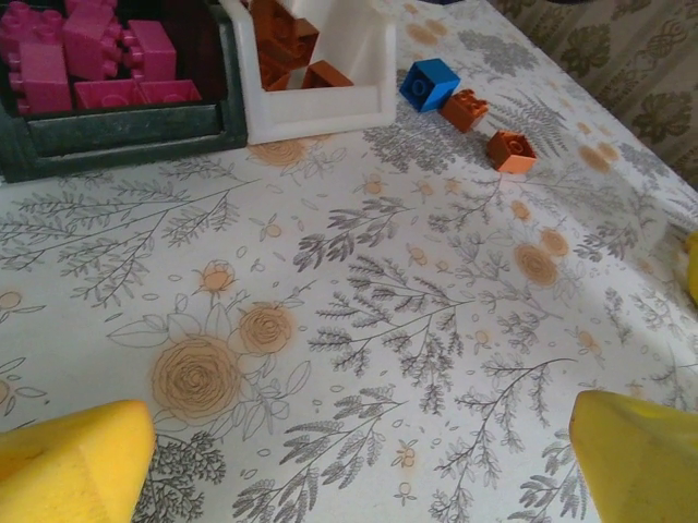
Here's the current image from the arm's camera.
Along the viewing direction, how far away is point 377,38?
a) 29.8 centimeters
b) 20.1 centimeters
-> a
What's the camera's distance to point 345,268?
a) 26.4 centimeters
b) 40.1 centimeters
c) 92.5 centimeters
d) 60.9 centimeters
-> a
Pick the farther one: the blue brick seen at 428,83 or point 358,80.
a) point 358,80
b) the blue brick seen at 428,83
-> b
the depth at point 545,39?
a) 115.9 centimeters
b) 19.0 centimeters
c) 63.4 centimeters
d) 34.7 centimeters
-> c
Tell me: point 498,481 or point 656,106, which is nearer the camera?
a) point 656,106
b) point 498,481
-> b
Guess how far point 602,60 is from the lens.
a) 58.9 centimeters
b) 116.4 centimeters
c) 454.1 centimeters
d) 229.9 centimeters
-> a
